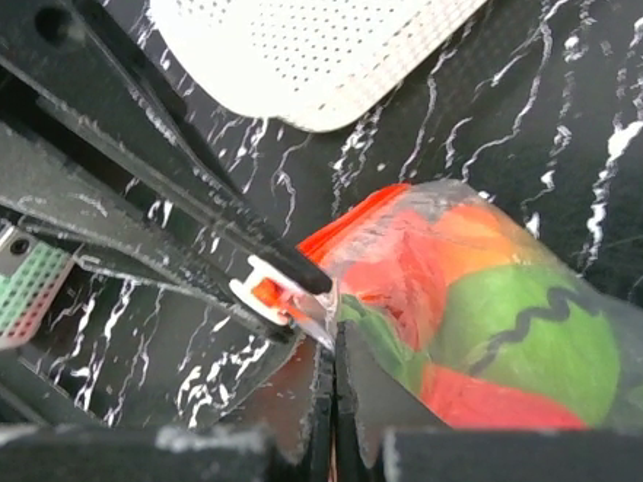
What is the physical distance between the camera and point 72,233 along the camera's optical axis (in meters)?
0.129

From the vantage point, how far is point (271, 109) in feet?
1.281

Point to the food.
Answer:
(532,351)

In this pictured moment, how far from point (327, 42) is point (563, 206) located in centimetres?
24.4

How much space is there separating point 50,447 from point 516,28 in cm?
45.7

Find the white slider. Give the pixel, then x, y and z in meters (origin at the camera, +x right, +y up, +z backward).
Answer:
[266,289], at (-0.012, -0.011, -0.126)

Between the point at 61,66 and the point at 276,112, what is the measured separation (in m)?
0.277

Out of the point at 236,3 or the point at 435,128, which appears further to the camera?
the point at 236,3

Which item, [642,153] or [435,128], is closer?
[642,153]

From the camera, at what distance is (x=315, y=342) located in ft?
0.393

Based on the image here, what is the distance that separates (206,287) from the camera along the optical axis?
0.130 meters

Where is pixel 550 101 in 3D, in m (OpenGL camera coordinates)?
(0.161, 0.099, -0.397)

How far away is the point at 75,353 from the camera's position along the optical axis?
1.729ft

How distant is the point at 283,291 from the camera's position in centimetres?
13.0

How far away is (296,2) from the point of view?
52.1 centimetres

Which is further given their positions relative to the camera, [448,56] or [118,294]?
[118,294]

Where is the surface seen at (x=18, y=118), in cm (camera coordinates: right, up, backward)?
(-7.1, 2.9, -13.5)

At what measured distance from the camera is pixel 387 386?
9.5 cm

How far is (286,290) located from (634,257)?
0.296 m
